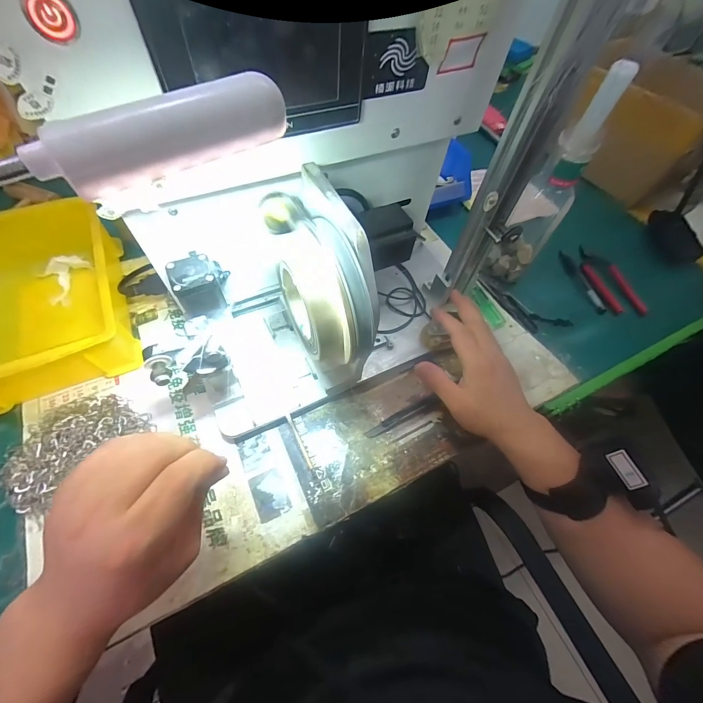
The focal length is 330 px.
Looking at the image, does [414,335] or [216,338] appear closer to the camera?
[216,338]

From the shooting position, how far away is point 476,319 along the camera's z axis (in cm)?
36.5

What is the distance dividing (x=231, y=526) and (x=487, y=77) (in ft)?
1.557

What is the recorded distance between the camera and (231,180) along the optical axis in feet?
0.871

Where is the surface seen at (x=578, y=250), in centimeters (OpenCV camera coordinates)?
(37.3, -16.6, 53.9)

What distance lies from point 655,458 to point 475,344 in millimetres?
947

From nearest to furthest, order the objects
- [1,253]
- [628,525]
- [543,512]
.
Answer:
[628,525] < [543,512] < [1,253]

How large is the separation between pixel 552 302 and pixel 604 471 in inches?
10.20

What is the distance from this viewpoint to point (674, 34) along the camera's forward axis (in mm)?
880

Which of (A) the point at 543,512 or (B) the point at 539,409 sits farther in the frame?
(B) the point at 539,409

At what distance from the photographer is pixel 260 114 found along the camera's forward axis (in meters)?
0.125

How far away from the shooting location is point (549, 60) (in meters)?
0.220

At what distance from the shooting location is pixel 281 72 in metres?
0.217

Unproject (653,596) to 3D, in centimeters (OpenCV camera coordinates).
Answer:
(27.1, 22.0, 29.5)

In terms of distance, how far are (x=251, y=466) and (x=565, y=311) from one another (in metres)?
0.458

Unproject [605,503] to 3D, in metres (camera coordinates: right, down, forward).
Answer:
(0.236, 0.142, 0.306)

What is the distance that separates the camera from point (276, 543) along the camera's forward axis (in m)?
0.309

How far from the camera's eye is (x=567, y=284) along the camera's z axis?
19.34 inches

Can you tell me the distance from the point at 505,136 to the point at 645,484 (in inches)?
12.60

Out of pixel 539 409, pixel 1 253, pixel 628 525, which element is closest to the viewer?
pixel 628 525

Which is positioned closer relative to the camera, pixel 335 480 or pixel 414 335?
pixel 335 480

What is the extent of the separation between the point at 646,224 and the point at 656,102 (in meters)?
0.180

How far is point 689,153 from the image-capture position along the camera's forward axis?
1.769ft
